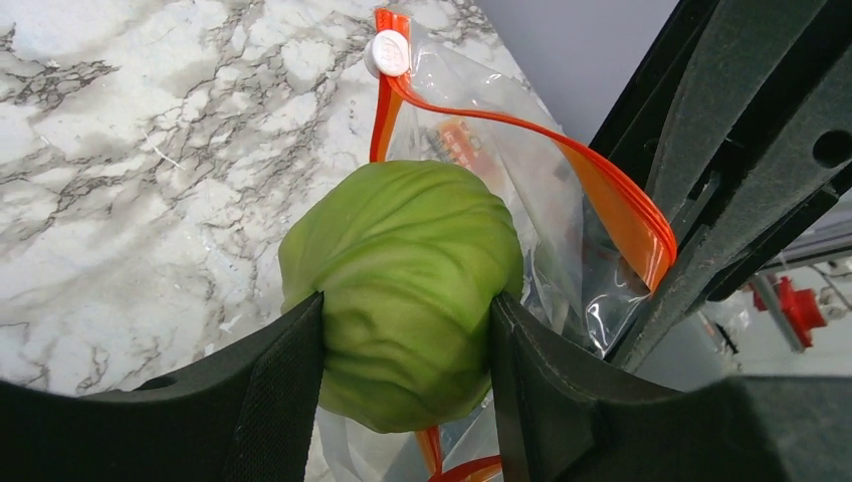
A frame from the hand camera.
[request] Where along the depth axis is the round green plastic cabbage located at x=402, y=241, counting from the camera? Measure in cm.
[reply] 13.0 cm.
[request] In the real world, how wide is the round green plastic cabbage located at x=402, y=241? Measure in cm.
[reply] 8.1 cm.
